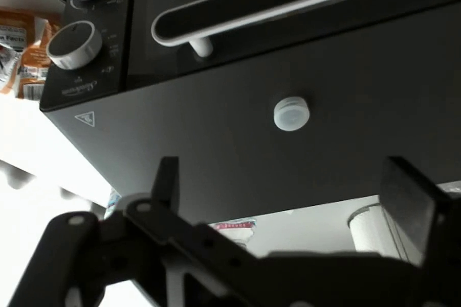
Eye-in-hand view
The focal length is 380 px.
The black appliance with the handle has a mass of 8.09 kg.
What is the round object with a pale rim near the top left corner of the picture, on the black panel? A control knob
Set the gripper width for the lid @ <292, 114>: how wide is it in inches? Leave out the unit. 1.0
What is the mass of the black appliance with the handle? 8.09 kg
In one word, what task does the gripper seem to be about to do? Picking
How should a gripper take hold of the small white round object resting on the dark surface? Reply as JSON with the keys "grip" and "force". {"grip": "pinch it from opposite sides", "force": "gentle"}
